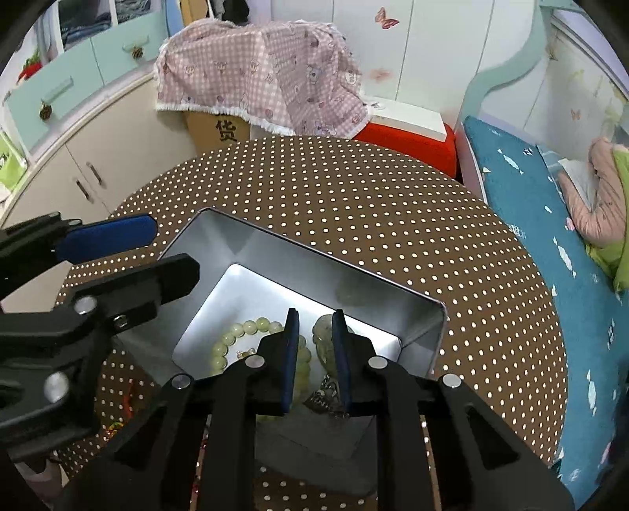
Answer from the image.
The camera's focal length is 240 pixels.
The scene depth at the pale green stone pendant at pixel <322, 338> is 5.7 inches.
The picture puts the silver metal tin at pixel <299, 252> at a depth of 4.7 inches.
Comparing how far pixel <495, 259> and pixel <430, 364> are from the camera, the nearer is pixel <430, 364>.
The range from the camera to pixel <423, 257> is 7.5 inches.
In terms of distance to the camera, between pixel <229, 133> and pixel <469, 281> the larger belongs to pixel <229, 133>.
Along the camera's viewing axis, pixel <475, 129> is 35.4 inches out.
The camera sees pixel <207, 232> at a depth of 5.6 inches.
